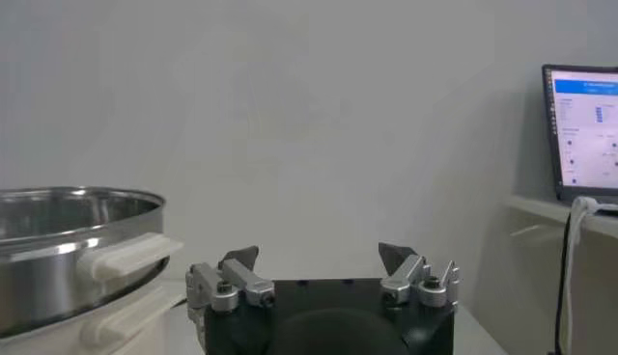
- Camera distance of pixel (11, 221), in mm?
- Roughly 440 mm
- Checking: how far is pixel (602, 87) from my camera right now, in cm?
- Roughly 54.4 cm
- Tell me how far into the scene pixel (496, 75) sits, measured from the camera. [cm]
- Roughly 58.3 cm
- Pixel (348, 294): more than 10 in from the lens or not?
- No
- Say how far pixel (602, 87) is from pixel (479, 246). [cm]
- Roughly 34.6 cm
